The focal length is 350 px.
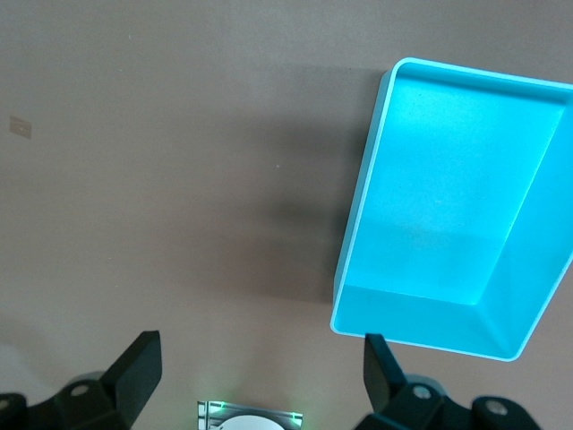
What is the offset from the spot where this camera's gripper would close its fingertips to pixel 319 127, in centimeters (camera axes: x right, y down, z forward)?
(4.9, -17.2, 27.4)

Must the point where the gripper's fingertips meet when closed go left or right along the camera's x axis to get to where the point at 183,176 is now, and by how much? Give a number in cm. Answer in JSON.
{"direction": "left", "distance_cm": 13.4}

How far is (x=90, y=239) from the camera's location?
52.6 cm

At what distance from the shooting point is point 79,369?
635 mm

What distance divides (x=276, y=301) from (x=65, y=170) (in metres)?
0.361

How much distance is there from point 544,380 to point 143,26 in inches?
31.10

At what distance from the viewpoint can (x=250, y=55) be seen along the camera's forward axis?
1.349ft

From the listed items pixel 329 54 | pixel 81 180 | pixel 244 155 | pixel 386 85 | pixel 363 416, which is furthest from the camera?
pixel 363 416

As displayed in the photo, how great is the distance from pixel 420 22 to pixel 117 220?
47.6 centimetres

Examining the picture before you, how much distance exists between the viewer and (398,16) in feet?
1.262

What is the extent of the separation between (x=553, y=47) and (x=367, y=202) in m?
0.269

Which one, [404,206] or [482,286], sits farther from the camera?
[482,286]

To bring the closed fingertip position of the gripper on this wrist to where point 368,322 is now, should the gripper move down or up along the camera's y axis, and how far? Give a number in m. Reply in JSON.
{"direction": "down", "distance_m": 0.079}

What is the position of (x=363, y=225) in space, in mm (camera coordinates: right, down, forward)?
(103, 12, 482)

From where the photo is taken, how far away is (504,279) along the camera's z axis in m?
0.465

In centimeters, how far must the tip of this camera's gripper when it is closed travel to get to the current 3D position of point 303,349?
44.8

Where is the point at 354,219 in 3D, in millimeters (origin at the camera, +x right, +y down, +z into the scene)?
(77, 3, 408)

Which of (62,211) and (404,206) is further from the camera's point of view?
(62,211)

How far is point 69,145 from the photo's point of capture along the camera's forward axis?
471 millimetres

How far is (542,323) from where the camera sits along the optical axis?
1.723 ft

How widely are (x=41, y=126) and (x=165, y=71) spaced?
7.67 inches

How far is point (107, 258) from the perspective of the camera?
0.536 metres

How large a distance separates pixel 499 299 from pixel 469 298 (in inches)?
1.88

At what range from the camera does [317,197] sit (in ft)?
1.553

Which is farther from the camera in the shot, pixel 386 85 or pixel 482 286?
pixel 482 286

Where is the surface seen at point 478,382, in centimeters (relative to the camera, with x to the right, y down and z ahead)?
(32.1, 28.1, 58.0)

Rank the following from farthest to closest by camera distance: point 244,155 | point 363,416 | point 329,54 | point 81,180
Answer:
point 363,416
point 81,180
point 244,155
point 329,54
